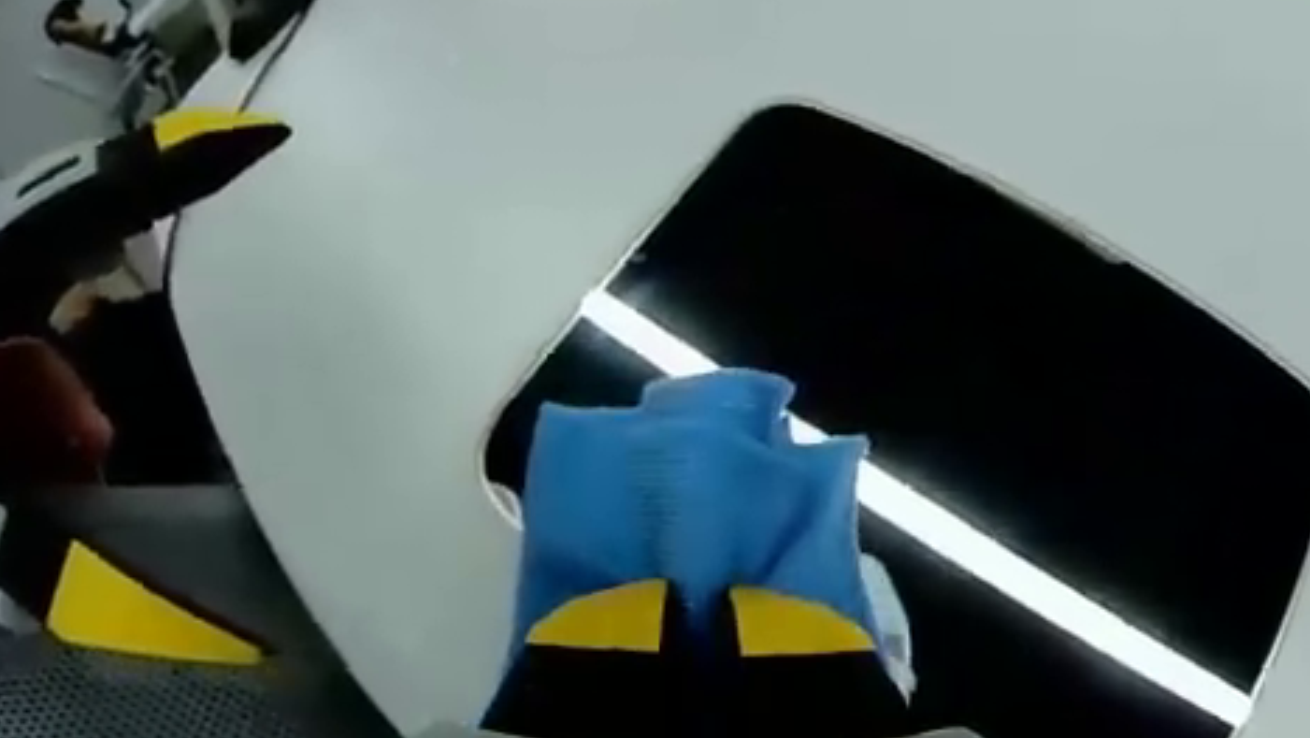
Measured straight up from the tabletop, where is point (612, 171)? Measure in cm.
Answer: Approx. 0.0 cm.
